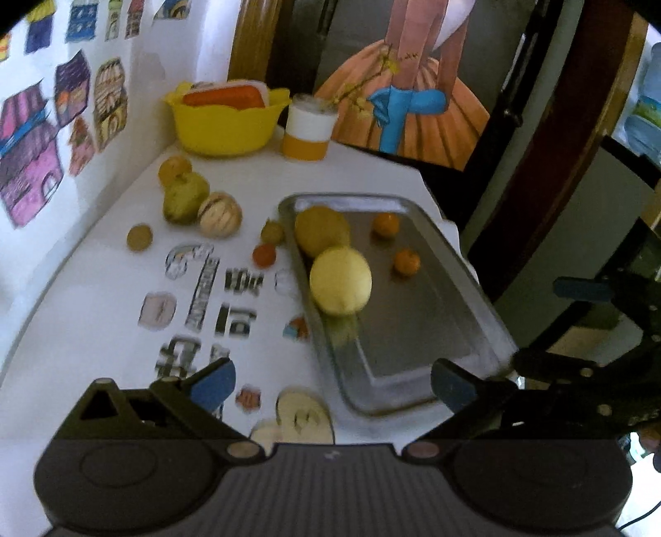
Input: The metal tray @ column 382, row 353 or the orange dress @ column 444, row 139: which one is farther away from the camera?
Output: the orange dress
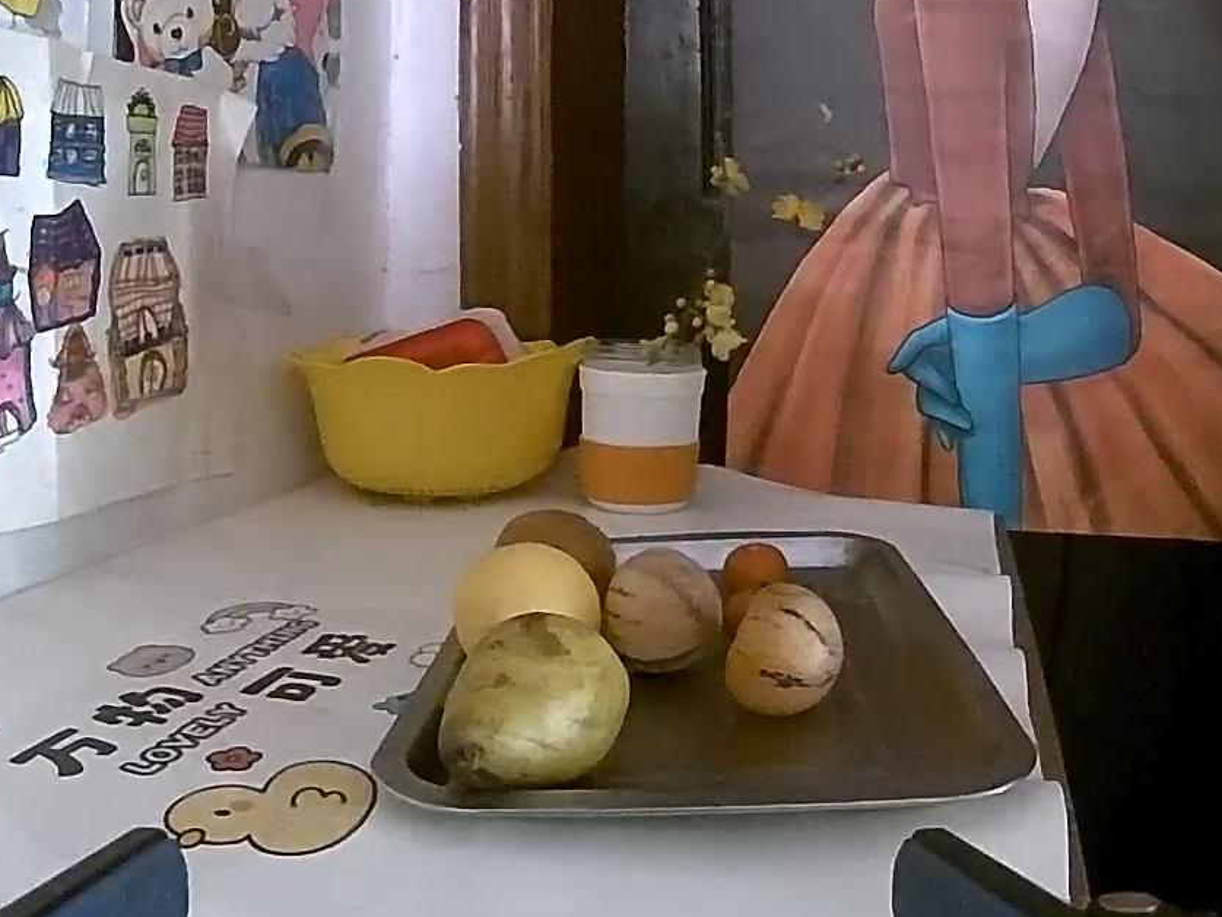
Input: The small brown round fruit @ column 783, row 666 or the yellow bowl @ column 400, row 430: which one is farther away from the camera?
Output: the yellow bowl
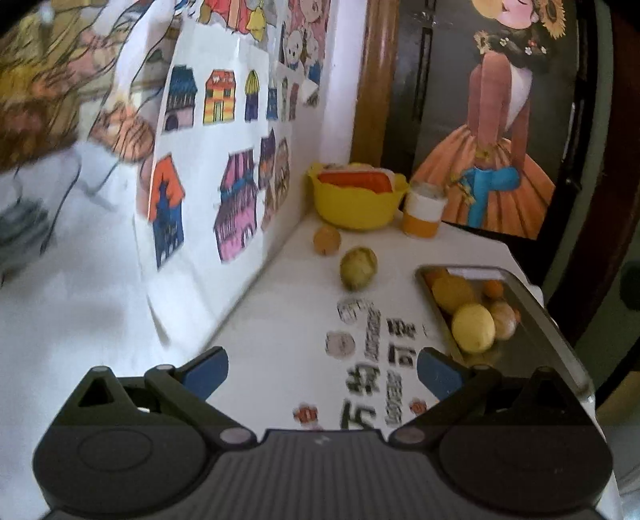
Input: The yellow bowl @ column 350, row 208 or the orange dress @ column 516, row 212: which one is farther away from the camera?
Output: the orange dress
